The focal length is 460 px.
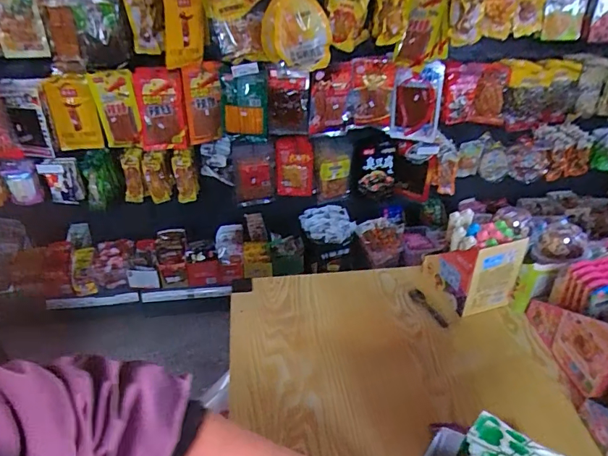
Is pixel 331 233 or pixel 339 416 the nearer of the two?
pixel 339 416

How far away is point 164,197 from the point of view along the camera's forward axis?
1.886 meters

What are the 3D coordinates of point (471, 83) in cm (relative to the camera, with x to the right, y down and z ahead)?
(64.3, -55.4, 174.8)

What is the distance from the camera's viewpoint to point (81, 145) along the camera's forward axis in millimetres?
1772

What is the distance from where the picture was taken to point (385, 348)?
79.0cm

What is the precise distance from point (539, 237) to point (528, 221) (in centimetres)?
3.5

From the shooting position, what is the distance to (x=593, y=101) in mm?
1913

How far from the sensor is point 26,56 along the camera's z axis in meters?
1.575

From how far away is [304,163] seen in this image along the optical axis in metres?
1.837

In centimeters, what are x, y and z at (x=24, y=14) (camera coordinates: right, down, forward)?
(-93.4, -71.6, 152.5)

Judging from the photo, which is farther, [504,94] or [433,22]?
[504,94]

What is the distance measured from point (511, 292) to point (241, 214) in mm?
1319

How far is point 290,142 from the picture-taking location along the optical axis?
5.810 ft

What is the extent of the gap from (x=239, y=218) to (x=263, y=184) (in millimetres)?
203

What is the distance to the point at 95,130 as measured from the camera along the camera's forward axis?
1.736 meters

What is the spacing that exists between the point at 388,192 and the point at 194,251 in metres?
0.869

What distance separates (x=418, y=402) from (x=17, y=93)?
1.693 m

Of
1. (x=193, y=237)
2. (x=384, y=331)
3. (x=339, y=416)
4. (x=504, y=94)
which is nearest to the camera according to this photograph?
(x=339, y=416)

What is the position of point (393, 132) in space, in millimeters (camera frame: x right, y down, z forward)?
(354, -377, 1804)

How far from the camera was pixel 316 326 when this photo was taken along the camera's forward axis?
83.4cm

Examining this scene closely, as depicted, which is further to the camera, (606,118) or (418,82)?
(606,118)

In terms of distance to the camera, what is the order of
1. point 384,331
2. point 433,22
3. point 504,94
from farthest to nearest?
point 504,94 > point 433,22 > point 384,331

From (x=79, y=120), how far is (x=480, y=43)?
1531 millimetres
